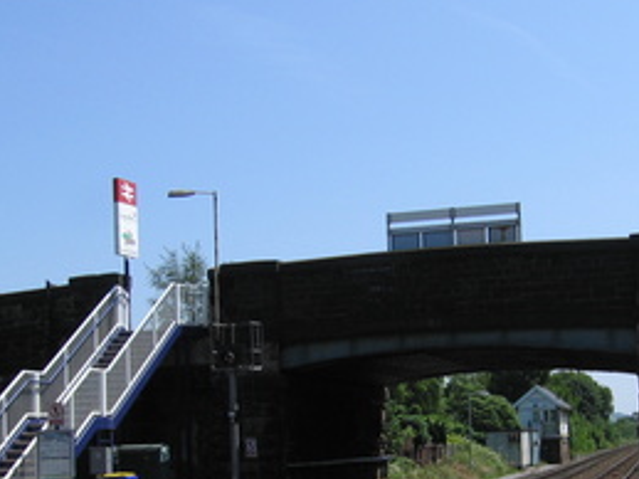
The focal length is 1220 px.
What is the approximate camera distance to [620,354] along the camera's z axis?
28116mm

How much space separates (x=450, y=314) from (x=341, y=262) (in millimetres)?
2976

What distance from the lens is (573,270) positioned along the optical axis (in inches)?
1079

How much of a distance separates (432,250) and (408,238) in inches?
182

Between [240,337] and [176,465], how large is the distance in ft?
14.1

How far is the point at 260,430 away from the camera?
2926cm

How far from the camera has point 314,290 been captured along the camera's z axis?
1159 inches

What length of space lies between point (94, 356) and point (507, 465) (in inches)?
1774

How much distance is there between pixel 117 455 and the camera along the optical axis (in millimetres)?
28164

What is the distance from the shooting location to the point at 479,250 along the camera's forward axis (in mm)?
28070

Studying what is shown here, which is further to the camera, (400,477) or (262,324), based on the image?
(400,477)

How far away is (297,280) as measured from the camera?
29713 millimetres

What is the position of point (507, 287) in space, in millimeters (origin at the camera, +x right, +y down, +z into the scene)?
(4310, 1106, 27802)

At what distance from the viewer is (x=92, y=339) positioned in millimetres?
28855

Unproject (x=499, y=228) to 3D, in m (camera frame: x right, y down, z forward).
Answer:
(4.77, -0.29, 32.15)

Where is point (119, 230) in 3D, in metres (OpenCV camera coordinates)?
(-4.90, -0.18, 30.54)

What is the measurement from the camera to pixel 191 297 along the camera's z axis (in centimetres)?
3169

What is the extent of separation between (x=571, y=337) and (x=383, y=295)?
4.51 metres

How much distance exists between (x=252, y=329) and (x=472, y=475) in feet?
103
